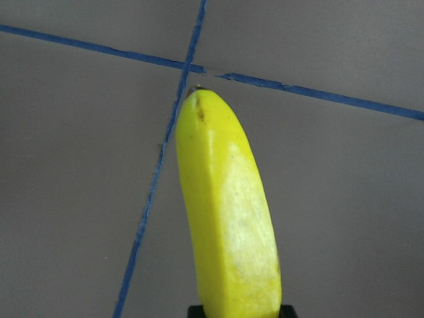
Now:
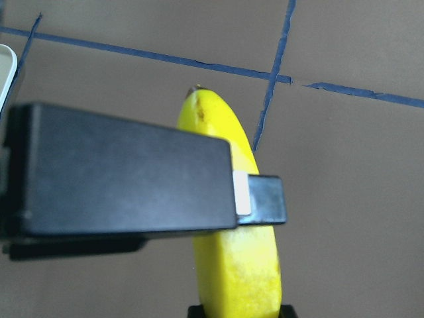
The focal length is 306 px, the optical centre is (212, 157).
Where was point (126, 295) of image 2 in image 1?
[43, 283]
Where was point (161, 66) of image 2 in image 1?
[77, 53]
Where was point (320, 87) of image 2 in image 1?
[231, 78]
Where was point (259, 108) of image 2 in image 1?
[172, 98]
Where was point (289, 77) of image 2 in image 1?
[202, 67]
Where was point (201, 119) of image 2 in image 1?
moved
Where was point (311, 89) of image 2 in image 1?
[223, 79]
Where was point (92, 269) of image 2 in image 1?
[10, 259]
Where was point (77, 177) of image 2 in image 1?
out of view
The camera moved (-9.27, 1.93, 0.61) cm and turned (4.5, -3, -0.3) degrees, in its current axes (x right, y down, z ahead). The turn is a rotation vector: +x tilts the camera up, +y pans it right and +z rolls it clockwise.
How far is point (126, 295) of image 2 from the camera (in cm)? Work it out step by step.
In image 1: (43, 283)
Lens distortion: small
With the camera's turn undone = (43, 283) rotated by (-4.5, 3, 0.3) degrees = (57, 307)
Shift in x = 57 - 126 = -69 px
Pixels from centre = 57 - 212 = -155 px
Depth = (focal length * move right - pixels from centre * move ahead) / shift = (306 * (-9.27) - (-155) * 0.61) / (-69) = (-2836.62 - (-94.55)) / (-69) = -2742.07 / (-69) = 39.7 cm
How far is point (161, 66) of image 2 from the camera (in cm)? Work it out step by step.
In image 1: (77, 53)
Lens distortion: small
With the camera's turn undone = (77, 53) rotated by (-4.5, 3, 0.3) degrees = (99, 80)
Shift in x = 99 - 161 = -62 px
Pixels from centre = 99 - 212 = -113 px
Depth = (focal length * move right - pixels from centre * move ahead) / shift = (306 * (-9.27) - (-113) * 0.61) / (-62) = (-2836.62 - (-68.93)) / (-62) = -2767.69 / (-62) = 44.6 cm
